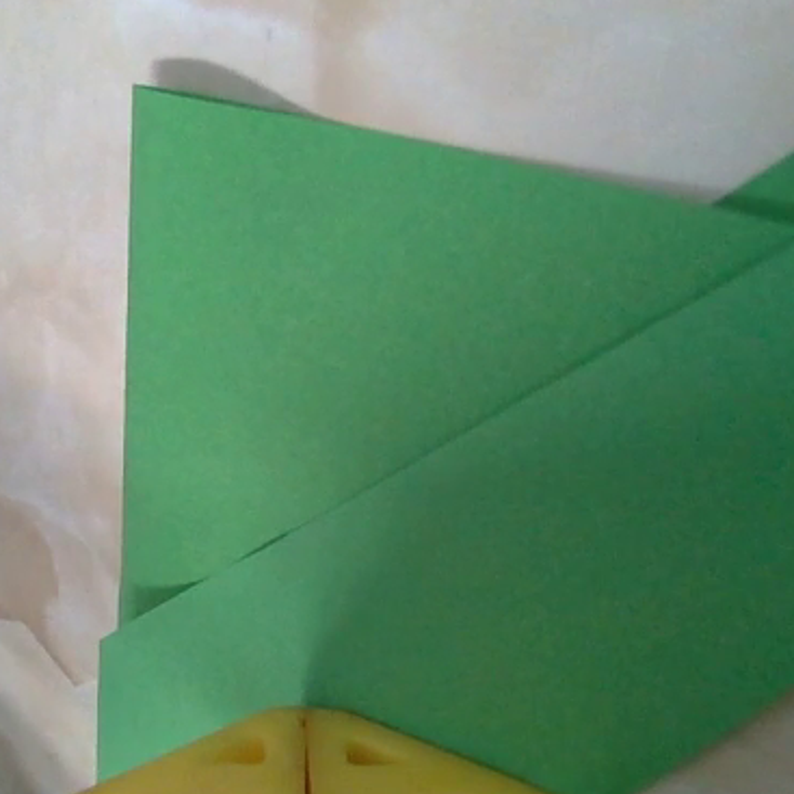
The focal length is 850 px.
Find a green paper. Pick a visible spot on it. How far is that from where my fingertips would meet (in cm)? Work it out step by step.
Where the fingertips would meet: at (306, 754), depth ≈ 9.3 cm
Green paper: at (567, 598), depth ≈ 6.4 cm
Forward = object depth - fingertip depth = 6.4 - 9.3 = -2.9 cm
Right of the fingertips ≈ 1.9 cm
Down from the fingertips ≈ -2.3 cm
Total distance = √(forward² + right² + down²) = √((-2.9)² + 1.9² + (-2.3)²) = 4.2 cm
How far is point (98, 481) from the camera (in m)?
0.116
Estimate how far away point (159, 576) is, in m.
0.105
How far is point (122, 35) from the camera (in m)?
0.089
